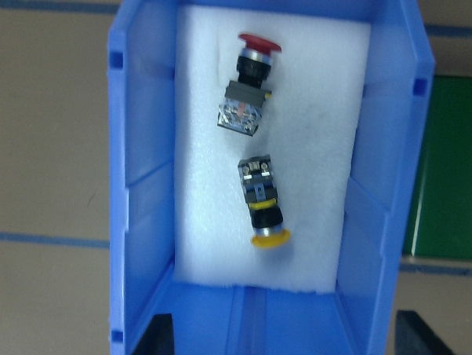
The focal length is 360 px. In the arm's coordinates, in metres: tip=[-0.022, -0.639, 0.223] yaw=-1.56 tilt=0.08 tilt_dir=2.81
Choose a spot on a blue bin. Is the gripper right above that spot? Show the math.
Blue bin: at (237, 331)
Where the gripper would land: (273, 219)
Gap right in the picture ≈ -0.032 m
Gap up in the picture ≈ -0.089 m
Picture right, in the arm's axes = (cos(yaw), sin(yaw)) = (cos(-1.56), sin(-1.56)) = (0.011, -1.000)
Picture up, in the arm's axes = (-sin(yaw), cos(yaw)) = (1.000, 0.011)
Move = gap right × picture right + gap up × picture up = -0.032 × (0.011, -1.000) + (-0.089) × (1.000, 0.011) = (-0.089, 0.031) m
Target = tip + move = (-0.022, -0.639) + (-0.089, 0.031) = (-0.111, -0.608) m
Distance to move = √((-0.089)² + 0.031²) = 0.094 m
Lined up (within 0.02 m)? 0.094 ≥ 0.02, so no
